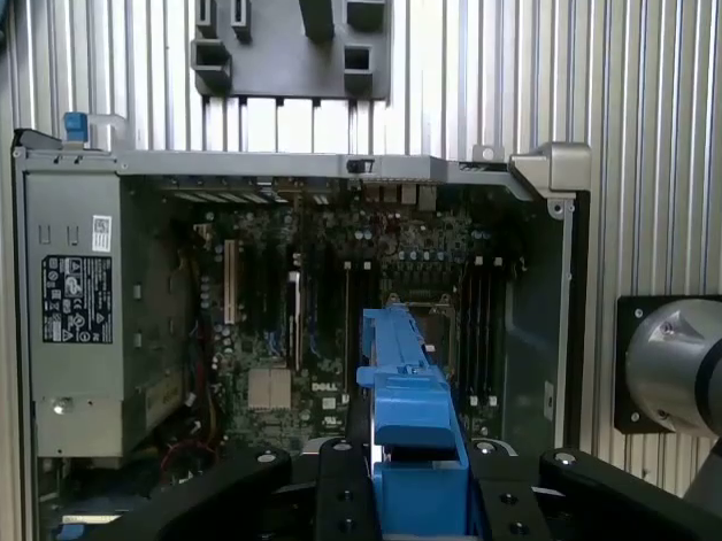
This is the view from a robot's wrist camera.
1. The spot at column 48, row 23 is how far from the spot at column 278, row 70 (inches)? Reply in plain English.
distance from the spot at column 278, row 70 to the spot at column 48, row 23 is roughly 9.8 inches
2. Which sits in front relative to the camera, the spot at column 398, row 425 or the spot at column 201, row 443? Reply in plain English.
Between the spot at column 398, row 425 and the spot at column 201, row 443, the lens is nearest to the spot at column 398, row 425.
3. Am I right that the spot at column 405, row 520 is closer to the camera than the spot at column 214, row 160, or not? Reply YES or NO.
YES
